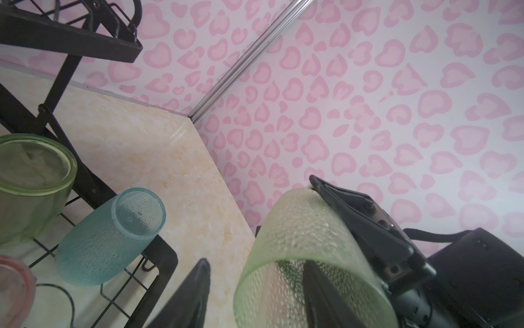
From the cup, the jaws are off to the right as seen in the photo.
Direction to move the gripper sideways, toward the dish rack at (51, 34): left.
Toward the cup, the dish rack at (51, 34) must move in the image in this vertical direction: down.
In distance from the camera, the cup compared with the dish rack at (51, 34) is farther.
